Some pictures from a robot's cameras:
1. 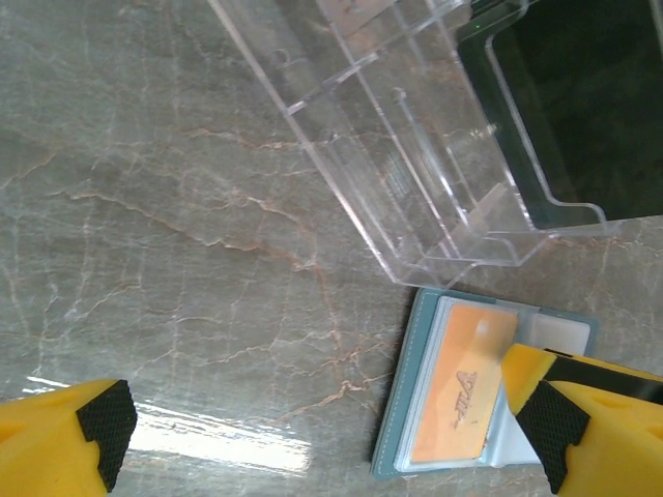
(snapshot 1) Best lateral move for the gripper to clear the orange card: left.
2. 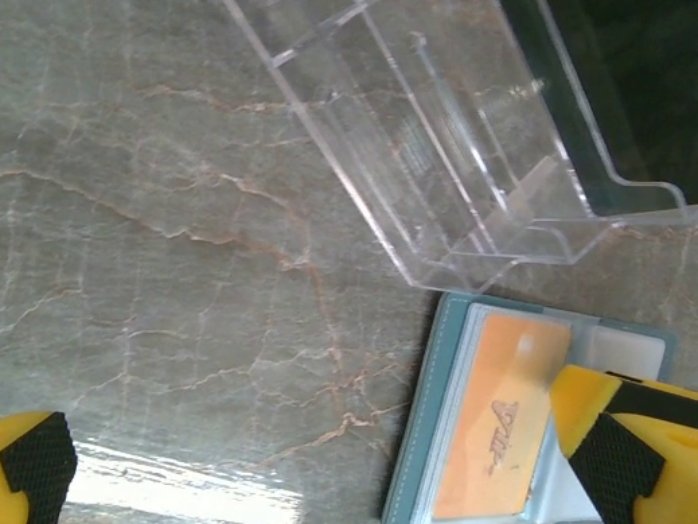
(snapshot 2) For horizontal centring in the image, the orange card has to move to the left.
